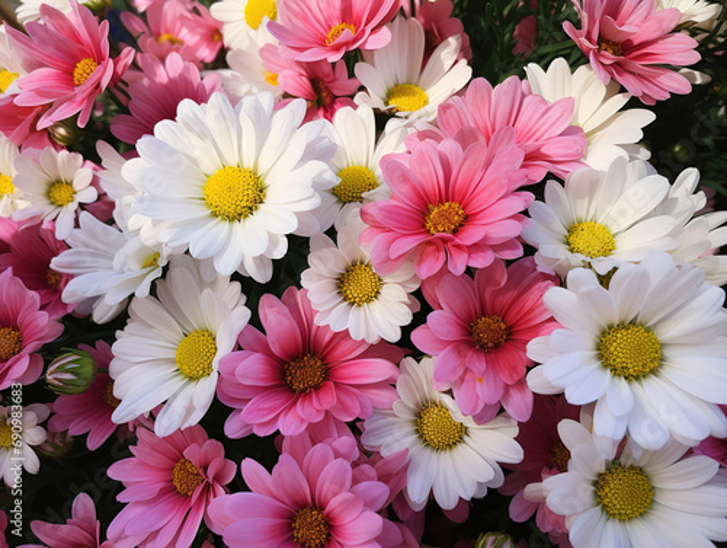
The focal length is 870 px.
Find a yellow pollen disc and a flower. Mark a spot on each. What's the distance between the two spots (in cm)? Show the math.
Yellow pollen disc: at (630, 351), depth ≈ 25.0 cm
Flower: at (439, 441), depth ≈ 27.3 cm
Difference in the image plane ≈ 6.1 cm
Depth difference = 27.3 - 25.0 = 2.3 cm
Distance = √(difference in the image plane² + depth difference²) = √(6.1² + 2.3²) = 6.5 cm
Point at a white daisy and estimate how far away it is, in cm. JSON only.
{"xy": [231, 180], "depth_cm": 27.5}
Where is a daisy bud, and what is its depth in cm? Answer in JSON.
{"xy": [71, 372], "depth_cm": 27.6}
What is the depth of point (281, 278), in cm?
29.8
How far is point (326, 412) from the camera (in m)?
0.263
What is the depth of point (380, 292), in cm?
27.1
